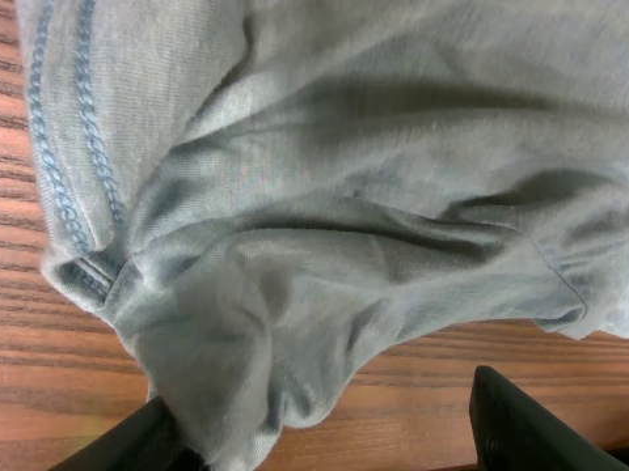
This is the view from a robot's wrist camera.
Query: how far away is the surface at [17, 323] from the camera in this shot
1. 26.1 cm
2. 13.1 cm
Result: 2.
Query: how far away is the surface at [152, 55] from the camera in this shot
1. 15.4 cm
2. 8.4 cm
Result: 2.
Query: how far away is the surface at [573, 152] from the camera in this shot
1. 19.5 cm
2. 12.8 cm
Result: 2.
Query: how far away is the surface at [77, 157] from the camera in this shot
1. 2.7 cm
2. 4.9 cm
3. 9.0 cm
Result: 3.
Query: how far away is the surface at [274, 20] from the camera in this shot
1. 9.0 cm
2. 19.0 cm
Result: 1.
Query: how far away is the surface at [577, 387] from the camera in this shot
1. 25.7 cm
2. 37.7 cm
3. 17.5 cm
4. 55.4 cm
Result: 1.
